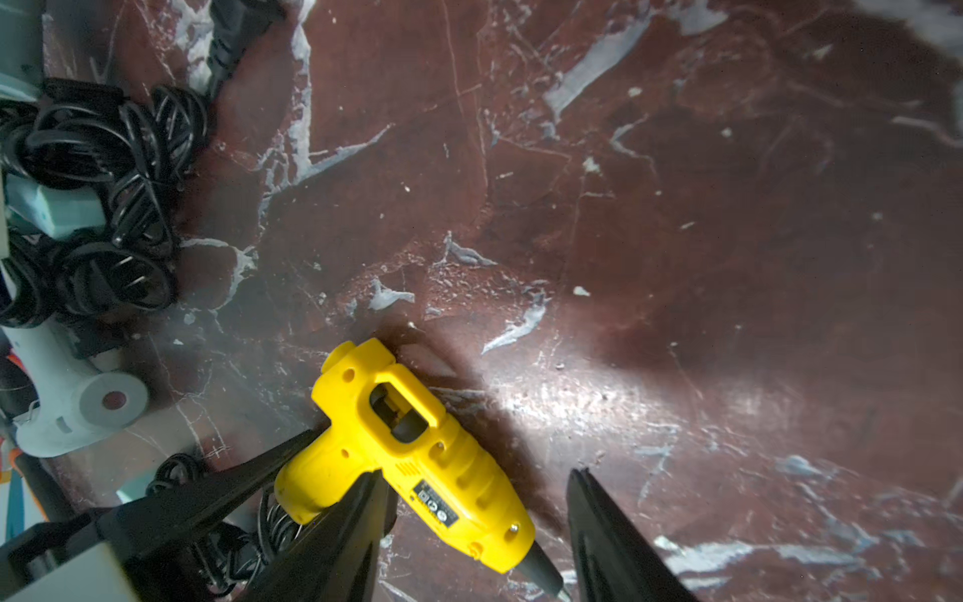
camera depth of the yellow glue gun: 5.6 inches
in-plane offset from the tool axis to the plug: 3.6 inches to the left and 4.7 inches up
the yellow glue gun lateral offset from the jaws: 1.4 inches to the left
